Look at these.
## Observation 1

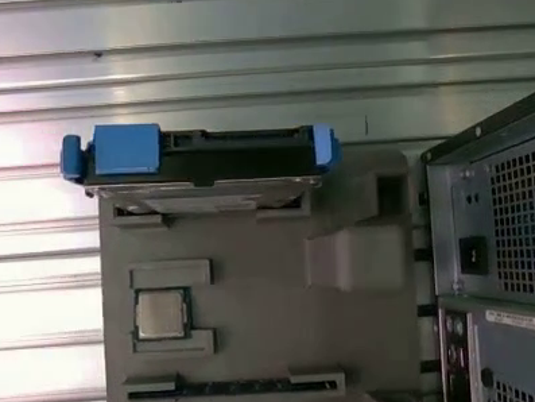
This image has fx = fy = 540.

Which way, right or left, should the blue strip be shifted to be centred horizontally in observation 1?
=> Right
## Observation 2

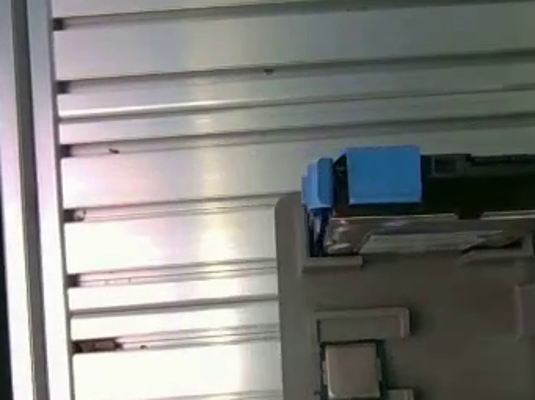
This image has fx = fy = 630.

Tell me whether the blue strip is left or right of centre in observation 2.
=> Right
